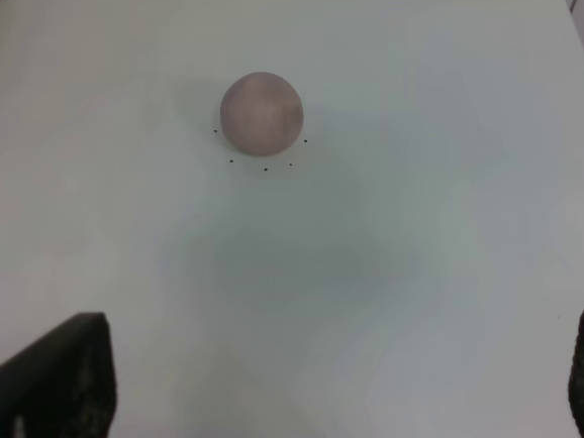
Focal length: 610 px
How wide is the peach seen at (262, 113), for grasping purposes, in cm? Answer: Close to 5.6 centimeters.
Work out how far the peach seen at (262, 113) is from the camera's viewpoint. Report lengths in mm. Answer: It's 400 millimeters away.
